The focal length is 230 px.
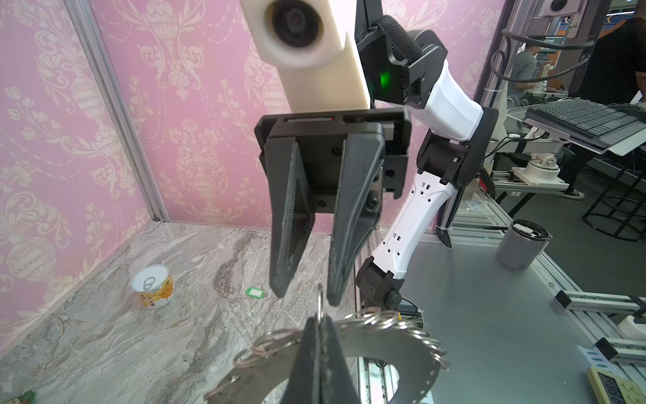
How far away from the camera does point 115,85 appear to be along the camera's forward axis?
638 mm

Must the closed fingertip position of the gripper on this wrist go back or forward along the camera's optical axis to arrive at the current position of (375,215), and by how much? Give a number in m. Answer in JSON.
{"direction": "forward", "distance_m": 0.055}

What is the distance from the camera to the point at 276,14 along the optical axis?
0.293ft

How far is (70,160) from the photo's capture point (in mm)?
570

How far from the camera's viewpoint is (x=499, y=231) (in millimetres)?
780

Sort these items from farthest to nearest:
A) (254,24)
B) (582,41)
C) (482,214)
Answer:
(482,214) → (582,41) → (254,24)

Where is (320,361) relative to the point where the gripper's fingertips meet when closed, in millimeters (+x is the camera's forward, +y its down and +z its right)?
(-24, -4, 1)

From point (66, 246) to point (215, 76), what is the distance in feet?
1.83

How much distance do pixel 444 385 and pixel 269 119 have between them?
53.2 cm

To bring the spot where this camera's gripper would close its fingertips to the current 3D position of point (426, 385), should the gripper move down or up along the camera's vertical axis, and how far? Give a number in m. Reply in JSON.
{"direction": "down", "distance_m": 0.037}

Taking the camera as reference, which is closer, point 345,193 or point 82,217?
point 345,193

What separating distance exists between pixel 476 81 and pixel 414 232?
1.356 feet

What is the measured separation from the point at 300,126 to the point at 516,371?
611mm

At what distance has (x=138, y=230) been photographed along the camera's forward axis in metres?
0.77

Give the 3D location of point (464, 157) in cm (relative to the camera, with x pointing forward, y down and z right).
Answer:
(37.2, -6.3, 23.7)

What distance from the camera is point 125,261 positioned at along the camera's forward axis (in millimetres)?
651

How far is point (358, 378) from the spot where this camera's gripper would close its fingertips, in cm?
43.7

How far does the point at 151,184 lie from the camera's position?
0.79 metres

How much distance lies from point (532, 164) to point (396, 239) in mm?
1023

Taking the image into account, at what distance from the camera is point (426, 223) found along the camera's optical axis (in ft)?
1.37

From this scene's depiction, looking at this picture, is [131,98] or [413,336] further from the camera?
[131,98]

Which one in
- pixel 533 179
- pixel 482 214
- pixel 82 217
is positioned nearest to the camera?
pixel 82 217

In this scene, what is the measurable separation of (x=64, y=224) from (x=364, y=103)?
79.8 cm

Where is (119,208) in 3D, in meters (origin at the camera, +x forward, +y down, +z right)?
(0.709, 0.030, -0.629)

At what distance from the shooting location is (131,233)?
75.3cm

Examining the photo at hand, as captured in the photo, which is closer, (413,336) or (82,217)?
(413,336)

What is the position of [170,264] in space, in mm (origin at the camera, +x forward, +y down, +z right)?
(644, 177, -427)
